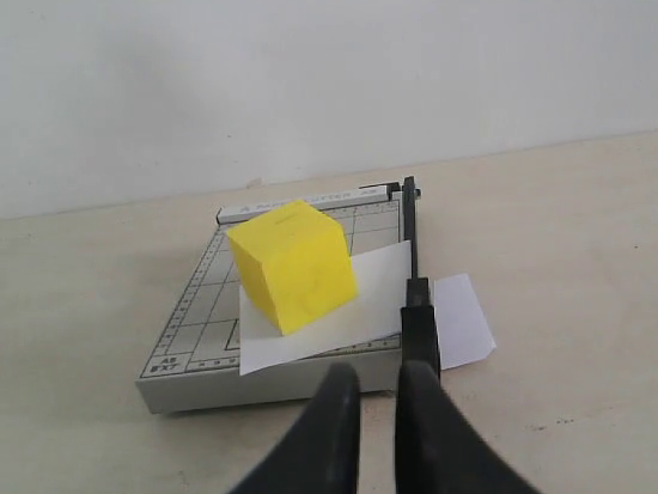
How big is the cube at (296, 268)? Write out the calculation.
Real span ≈ 8.2 cm
Edge pixels: (273, 211), (318, 318)
Span in pixels = √((318 − 273)² + (318 − 211)²) = 116 px
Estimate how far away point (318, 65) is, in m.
0.630
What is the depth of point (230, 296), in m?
0.447
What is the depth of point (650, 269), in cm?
44.6
